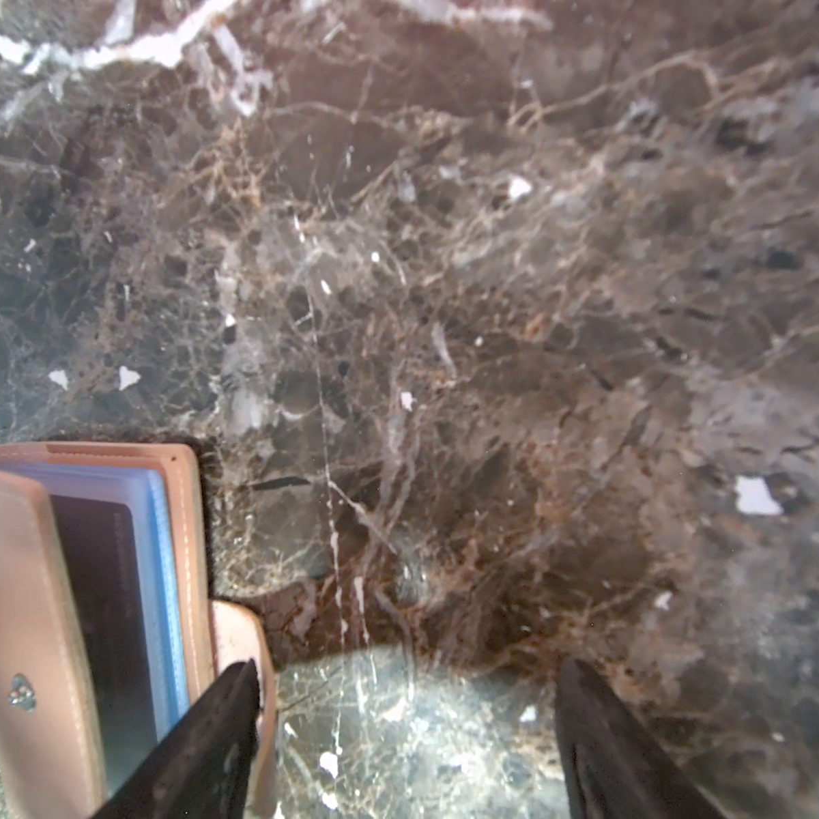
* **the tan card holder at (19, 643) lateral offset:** 10 centimeters to the left
